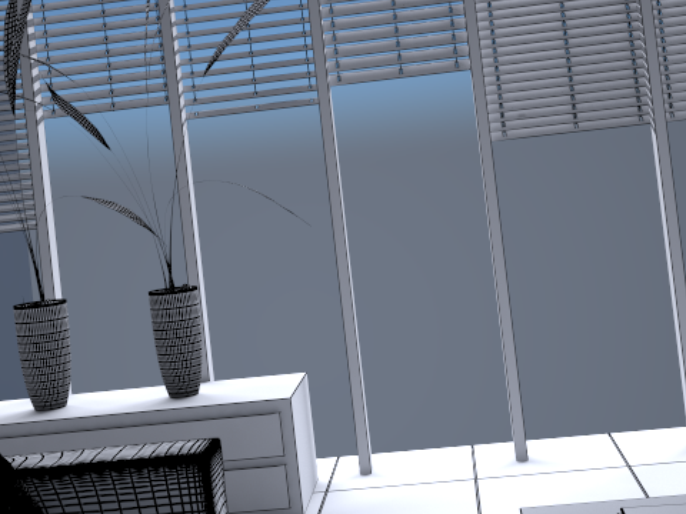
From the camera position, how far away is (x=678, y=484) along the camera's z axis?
4.79 m

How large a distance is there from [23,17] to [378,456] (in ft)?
8.09

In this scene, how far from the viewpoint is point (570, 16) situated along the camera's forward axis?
5350 mm

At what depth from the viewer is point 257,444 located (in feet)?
16.0

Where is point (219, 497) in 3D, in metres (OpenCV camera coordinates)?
(-0.36, 0.68, 3.69)

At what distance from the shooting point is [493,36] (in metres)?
5.38

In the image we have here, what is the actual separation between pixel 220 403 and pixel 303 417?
0.42 metres

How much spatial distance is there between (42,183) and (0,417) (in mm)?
1025

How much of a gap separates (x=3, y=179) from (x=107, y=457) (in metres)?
2.33

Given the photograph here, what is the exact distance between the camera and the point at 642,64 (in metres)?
5.34

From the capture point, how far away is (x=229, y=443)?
4.87m

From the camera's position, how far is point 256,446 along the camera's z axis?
486 centimetres

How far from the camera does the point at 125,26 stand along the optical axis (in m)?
5.49

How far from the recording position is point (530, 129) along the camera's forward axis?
5.42 m

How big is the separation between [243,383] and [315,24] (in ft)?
5.06

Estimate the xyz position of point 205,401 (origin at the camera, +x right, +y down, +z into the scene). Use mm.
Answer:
(-538, 559, 4971)

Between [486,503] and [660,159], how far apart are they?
62.8 inches

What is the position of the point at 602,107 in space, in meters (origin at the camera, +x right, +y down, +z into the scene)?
(1.10, -0.64, 5.37)
